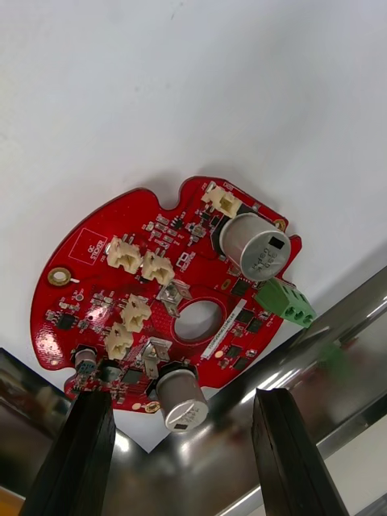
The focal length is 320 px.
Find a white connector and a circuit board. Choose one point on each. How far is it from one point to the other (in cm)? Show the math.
White connector: at (129, 256), depth ≈ 8.8 cm
Circuit board: at (92, 298), depth ≈ 9.3 cm
Difference across the image ≈ 1.7 cm
Depth difference = 9.3 − 8.8 = 0.5 cm
Distance = √(difference across the image² + depth difference²) = √(1.7² + 0.5²) = 1.8 cm
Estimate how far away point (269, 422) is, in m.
0.087
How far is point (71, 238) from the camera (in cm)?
8.4
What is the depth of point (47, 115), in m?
0.087
